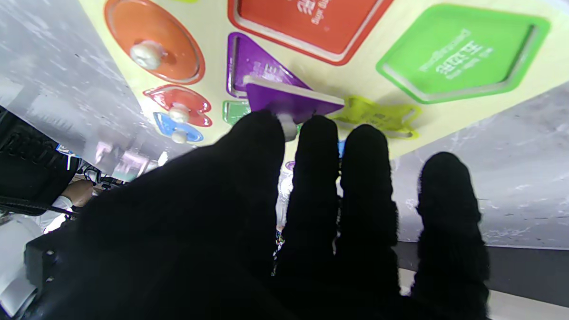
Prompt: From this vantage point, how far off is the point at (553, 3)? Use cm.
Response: 7.0 centimetres

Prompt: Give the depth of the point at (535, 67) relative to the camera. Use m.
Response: 0.090 metres

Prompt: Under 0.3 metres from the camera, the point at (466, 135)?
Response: yes

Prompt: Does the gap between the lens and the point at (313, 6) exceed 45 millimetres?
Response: yes

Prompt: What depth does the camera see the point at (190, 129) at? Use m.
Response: 0.217 metres

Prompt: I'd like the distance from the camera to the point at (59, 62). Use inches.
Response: 6.7 inches

